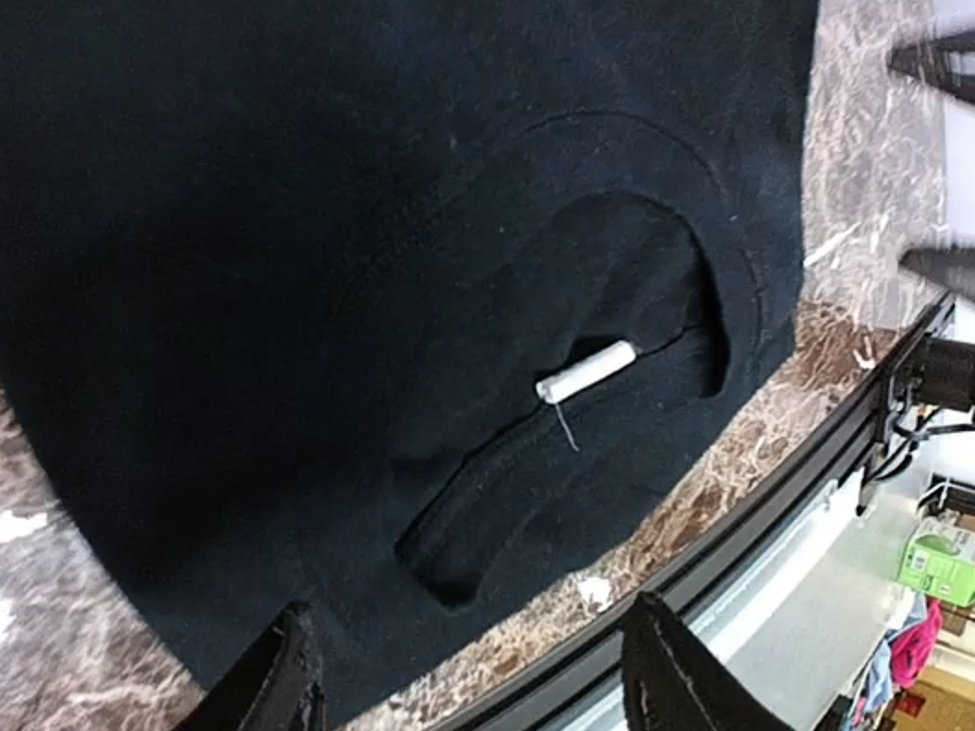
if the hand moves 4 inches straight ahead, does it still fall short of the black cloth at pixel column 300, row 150 No
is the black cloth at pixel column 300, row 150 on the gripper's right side No
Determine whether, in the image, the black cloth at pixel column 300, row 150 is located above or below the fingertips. Above
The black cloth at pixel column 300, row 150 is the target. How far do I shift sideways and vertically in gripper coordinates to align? Left 1.5 inches, then up 2.4 inches
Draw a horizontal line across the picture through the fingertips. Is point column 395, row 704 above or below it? Below
